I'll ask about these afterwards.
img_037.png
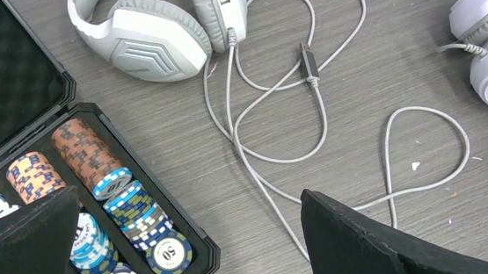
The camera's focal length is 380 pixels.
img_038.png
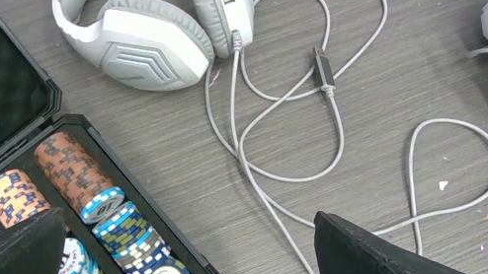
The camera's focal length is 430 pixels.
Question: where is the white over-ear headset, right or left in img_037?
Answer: left

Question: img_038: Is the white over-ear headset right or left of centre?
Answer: left

